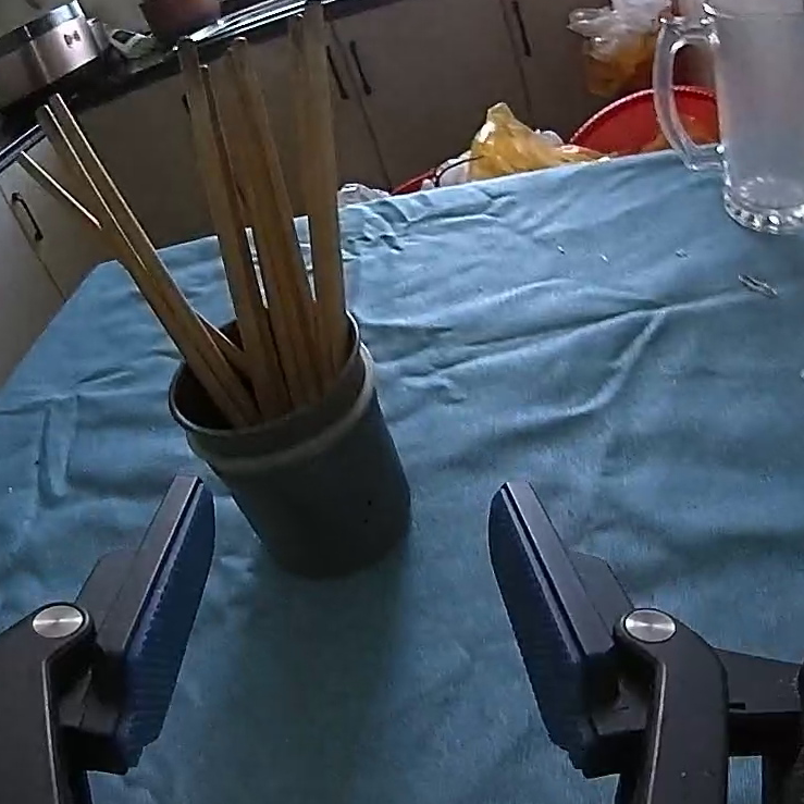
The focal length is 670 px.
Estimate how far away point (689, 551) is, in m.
0.240
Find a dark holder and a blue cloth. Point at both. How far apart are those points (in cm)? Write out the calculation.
Dark holder: at (314, 479), depth ≈ 25.2 cm
Blue cloth: at (350, 798), depth ≈ 20.2 cm
Offset across the image ≈ 11.7 cm
Depth offset = 25.2 − 20.2 = 5.0 cm
Total distance = √(offset across the image² + depth offset²) = √(11.7² + 5.0²) = 12.7 cm
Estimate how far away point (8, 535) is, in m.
0.374
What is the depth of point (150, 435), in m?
0.418
